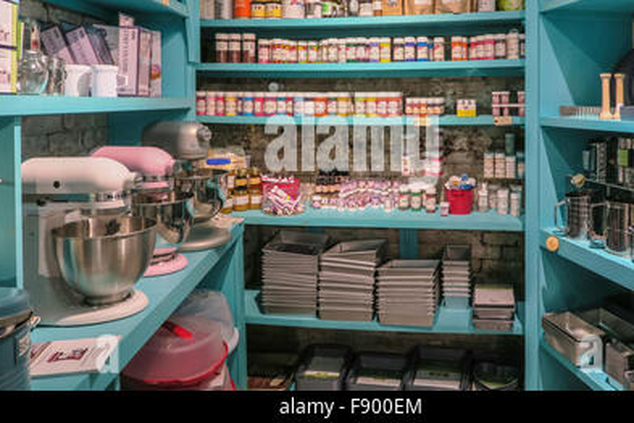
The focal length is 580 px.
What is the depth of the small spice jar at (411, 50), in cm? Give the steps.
Edge pixels: (410, 36), (409, 61)
Actual size ≈ 13.2 cm
Apparent size = sqrt((410 - 409)^2 + (61 - 36)^2) = 25 px
Depth = focal length * actual size / apparent size = 580 * 13.2 / 25 = 306.2 cm
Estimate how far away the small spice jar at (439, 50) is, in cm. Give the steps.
Edge pixels: (439, 36), (437, 61)
Actual size ≈ 13.4 cm
Apparent size = sqrt((439 - 437)^2 + (61 - 36)^2) = 25 px
Depth = focal length * actual size / apparent size = 580 * 13.4 / 25 = 310.9 cm
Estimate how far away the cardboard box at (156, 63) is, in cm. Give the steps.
Edge pixels: (155, 30), (155, 96)
Actual size ≈ 32.9 cm
Apparent size = 96 - 30 = 66 px
Depth = focal length * actual size / apparent size = 580 * 32.9 / 66 = 289.1 cm
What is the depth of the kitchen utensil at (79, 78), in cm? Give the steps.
Edge pixels: (77, 64), (77, 97)
Actual size ≈ 11.0 cm
Apparent size = 97 - 64 = 33 px
Depth = focal length * actual size / apparent size = 580 * 11.0 / 33 = 193.3 cm
